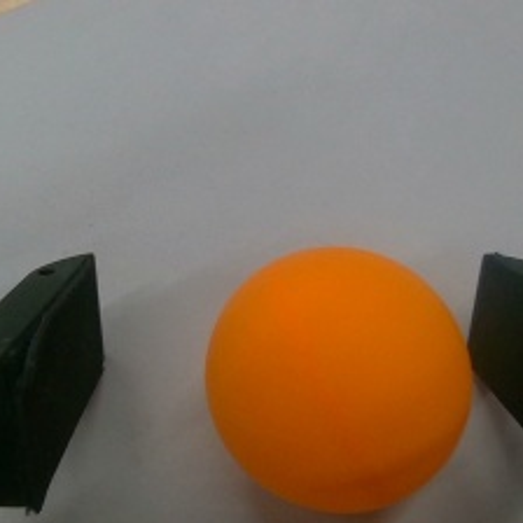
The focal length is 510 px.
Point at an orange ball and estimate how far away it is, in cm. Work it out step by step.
Location: (339, 381)
Opposite edges: (218, 320), (458, 440)
Size in pixels = √((458 − 218)² + (440 − 320)²) = 268 px
Actual size ≈ 3.9 cm
Distance from the camera = focal length × actual size ÷ size in pixels = 510 × 3.9 ÷ 268 = 7.4 cm
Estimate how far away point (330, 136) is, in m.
0.130
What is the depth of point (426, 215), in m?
0.118
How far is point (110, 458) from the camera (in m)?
0.095
